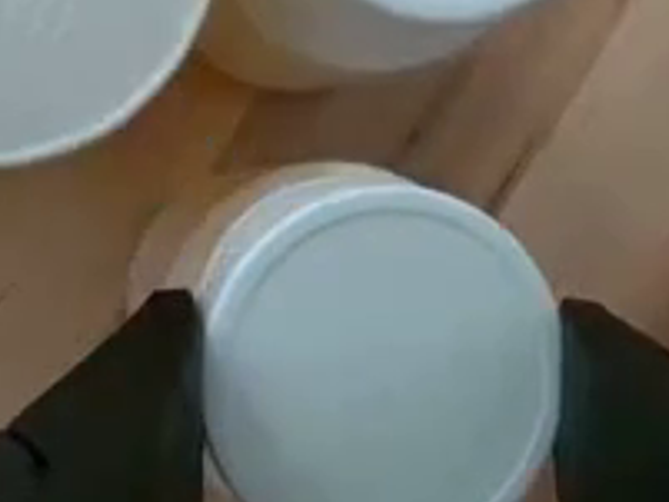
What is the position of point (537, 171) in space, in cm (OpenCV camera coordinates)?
(3.3, -1.3, 17.9)

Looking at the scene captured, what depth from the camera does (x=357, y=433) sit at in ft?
0.326

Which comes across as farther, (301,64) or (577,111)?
(577,111)

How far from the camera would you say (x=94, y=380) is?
0.279ft

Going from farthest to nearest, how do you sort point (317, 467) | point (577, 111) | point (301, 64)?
point (577, 111)
point (301, 64)
point (317, 467)

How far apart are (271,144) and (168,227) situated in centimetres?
2.1

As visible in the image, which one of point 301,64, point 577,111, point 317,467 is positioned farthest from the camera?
point 577,111

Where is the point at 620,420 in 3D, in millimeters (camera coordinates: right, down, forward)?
(23, 13, 88)

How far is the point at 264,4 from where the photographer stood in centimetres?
11.3

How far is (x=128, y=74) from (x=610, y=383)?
5.0 centimetres

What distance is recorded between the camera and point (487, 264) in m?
0.102

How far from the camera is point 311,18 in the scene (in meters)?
0.108

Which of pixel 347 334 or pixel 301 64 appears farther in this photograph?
pixel 301 64

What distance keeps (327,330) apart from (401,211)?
1.3 centimetres

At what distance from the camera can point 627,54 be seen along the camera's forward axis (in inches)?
7.15

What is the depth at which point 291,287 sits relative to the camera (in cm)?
9.8

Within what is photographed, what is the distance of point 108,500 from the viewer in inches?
2.66

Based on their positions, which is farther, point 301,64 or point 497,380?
point 301,64

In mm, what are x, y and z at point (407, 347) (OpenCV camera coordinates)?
(7, 9, 100)

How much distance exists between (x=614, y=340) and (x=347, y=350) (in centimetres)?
2.4

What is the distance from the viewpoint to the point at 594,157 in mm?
182

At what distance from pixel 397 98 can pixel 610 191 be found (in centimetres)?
4.0

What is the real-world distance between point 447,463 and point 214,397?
22 mm
